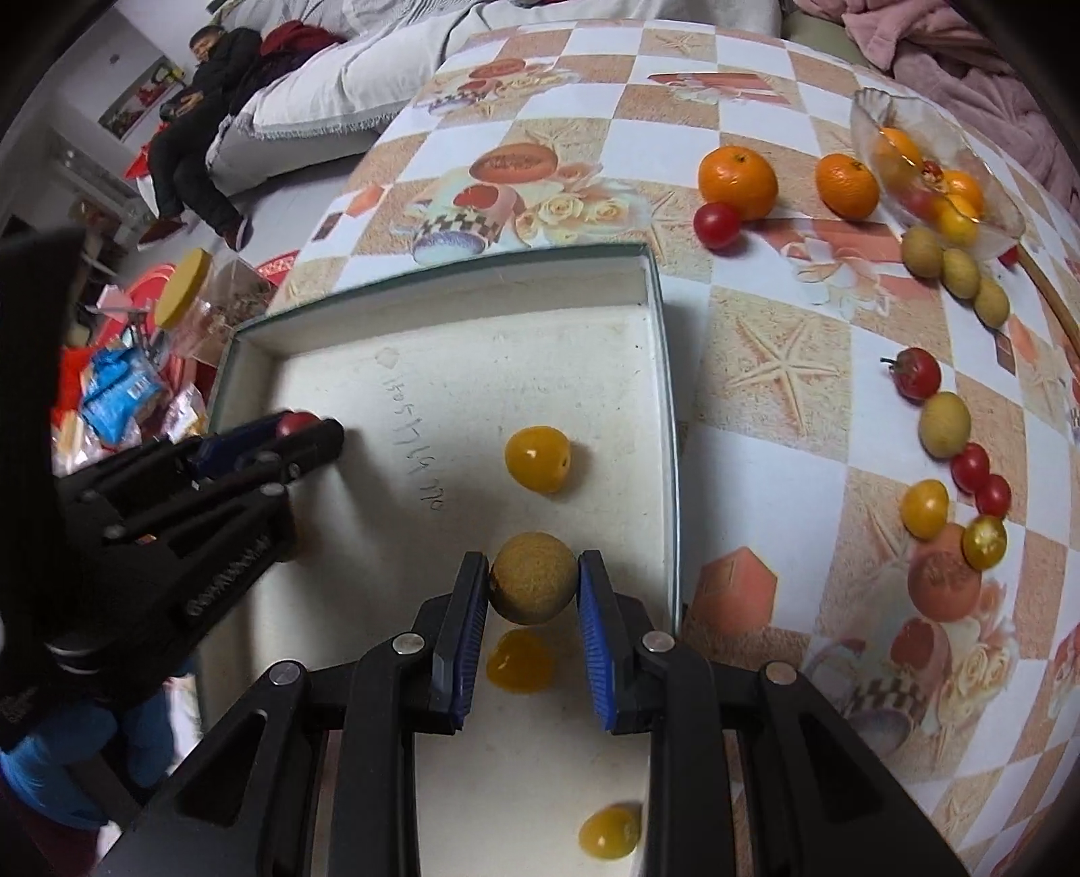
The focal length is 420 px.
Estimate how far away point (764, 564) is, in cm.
12.4
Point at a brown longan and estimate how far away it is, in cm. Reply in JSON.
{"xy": [532, 586], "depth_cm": 10.4}
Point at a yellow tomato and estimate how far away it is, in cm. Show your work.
Pixel: (538, 459)
Endpoints: (504, 447), (570, 468)
Size in pixels = √((570 - 504)² + (468 - 447)²) = 69 px
Actual size ≈ 2.3 cm
Depth = focal length × actual size / size in pixels = 420 × 2.3 / 69 = 14.0 cm
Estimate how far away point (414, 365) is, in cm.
17.2
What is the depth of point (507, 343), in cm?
16.4
